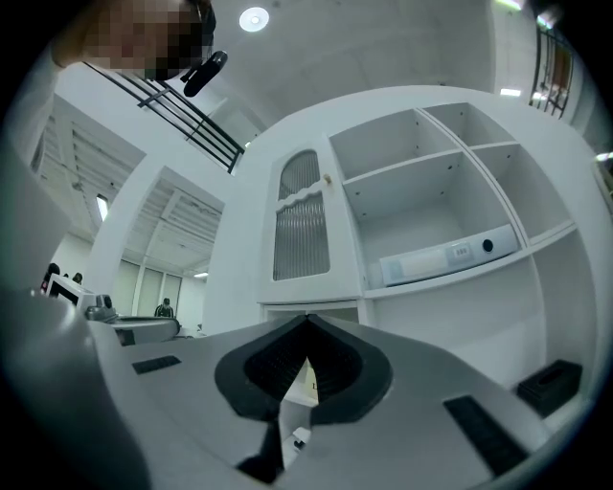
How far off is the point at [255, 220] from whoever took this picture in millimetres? 1028mm
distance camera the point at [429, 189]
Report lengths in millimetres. 392mm
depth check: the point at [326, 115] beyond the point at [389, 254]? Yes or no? yes
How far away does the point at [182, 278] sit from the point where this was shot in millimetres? 4778mm
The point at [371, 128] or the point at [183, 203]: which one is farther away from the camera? the point at [183, 203]
